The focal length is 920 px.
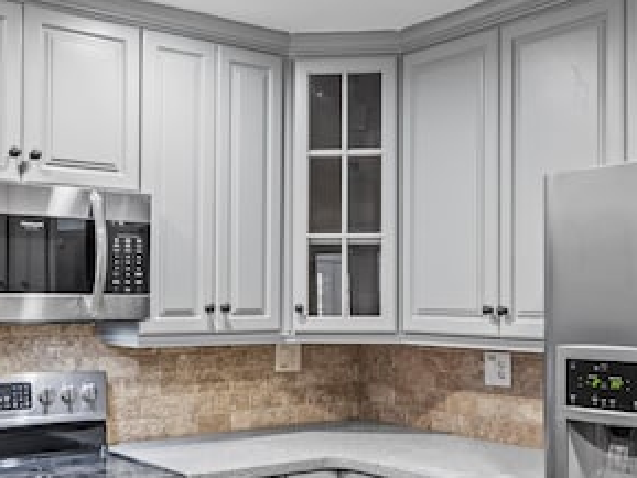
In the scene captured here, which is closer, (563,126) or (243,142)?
(563,126)

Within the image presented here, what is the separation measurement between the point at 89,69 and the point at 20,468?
1.26 meters

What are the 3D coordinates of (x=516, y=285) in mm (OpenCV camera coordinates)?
(630, 148, 2888)

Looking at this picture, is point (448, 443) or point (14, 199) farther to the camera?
point (448, 443)

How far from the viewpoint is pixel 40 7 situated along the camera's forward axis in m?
2.87

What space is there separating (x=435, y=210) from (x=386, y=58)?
1.99 feet

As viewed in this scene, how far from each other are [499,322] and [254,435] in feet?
3.53

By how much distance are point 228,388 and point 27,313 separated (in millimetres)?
992

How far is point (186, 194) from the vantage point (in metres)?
3.14

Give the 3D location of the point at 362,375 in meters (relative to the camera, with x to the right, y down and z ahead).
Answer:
(0.19, 0.59, 3.89)

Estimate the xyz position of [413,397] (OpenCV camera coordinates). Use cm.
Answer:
(38, 64, 365)

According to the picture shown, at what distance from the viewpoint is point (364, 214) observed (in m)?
3.38

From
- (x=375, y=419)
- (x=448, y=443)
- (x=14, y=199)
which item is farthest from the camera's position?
(x=375, y=419)

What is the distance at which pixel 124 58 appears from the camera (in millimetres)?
3030

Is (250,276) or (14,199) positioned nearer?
(14,199)

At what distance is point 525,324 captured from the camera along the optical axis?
285 centimetres

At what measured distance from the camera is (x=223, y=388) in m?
3.49

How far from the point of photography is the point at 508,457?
2965 mm

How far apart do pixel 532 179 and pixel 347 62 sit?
91cm

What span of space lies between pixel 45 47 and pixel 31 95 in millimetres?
161

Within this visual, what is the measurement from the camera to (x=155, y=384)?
3321 millimetres

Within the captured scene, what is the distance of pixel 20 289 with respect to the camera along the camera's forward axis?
2.74m

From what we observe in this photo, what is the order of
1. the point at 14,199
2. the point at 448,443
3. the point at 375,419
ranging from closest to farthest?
the point at 14,199 < the point at 448,443 < the point at 375,419
